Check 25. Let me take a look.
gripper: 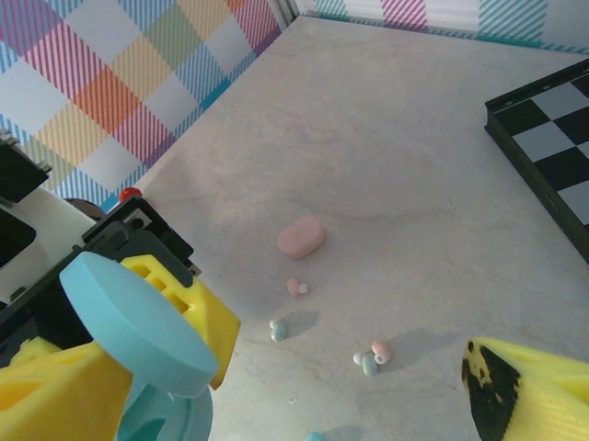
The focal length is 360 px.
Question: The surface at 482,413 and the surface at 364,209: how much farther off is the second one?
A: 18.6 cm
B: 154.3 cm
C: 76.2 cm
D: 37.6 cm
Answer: D

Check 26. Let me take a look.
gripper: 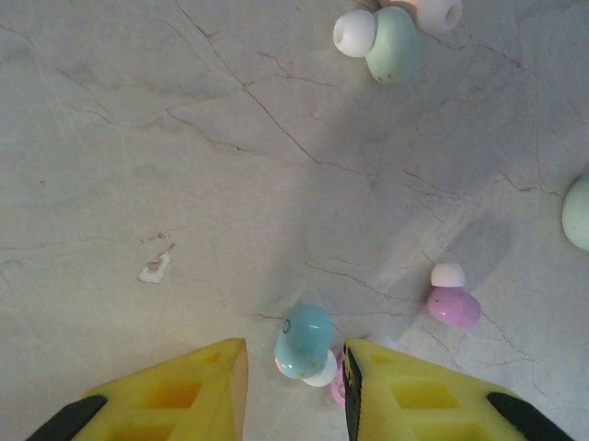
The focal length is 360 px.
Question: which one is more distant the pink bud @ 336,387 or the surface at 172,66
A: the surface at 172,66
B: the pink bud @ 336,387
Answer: B

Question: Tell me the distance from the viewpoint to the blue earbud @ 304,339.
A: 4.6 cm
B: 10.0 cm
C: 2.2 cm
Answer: B

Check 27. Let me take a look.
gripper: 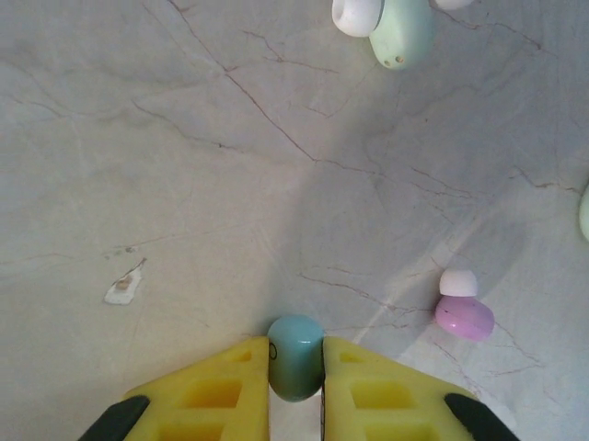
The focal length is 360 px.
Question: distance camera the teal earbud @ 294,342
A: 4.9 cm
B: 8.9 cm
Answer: B

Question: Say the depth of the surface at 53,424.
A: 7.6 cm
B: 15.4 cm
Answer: A

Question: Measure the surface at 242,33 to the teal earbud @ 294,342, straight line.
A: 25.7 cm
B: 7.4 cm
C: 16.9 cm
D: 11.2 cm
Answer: B

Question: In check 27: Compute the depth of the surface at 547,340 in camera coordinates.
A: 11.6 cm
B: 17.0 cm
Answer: B

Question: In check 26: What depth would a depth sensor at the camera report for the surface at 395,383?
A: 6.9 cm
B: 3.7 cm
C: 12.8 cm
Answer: A

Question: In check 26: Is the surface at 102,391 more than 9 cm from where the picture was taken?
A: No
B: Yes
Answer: A

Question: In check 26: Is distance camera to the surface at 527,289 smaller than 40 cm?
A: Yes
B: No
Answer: A

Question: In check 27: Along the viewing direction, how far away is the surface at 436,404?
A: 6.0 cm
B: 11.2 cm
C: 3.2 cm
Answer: A

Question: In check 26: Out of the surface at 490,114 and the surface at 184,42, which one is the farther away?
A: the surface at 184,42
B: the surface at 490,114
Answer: B

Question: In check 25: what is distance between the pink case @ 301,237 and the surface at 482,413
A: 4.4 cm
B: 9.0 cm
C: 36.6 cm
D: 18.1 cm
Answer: C

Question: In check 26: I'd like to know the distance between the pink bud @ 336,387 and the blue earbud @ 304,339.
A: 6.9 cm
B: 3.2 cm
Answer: B

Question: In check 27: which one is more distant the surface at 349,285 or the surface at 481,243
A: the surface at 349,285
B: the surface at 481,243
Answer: B

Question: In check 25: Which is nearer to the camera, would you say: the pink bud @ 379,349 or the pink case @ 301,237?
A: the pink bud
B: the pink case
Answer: A

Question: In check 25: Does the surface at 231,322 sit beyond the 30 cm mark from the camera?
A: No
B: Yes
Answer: A

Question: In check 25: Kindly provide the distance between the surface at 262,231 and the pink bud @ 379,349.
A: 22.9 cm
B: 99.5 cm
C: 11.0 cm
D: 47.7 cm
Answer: A

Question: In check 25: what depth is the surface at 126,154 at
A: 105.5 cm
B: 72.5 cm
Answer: B

